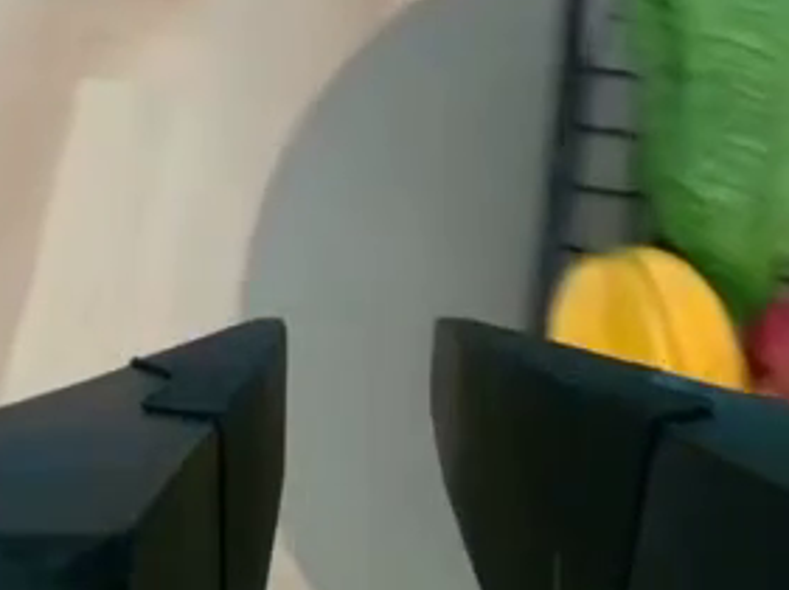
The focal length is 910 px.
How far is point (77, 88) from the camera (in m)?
0.45
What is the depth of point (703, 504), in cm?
5.5
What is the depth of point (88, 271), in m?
0.42
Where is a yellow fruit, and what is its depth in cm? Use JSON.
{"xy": [638, 313], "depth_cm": 34.1}
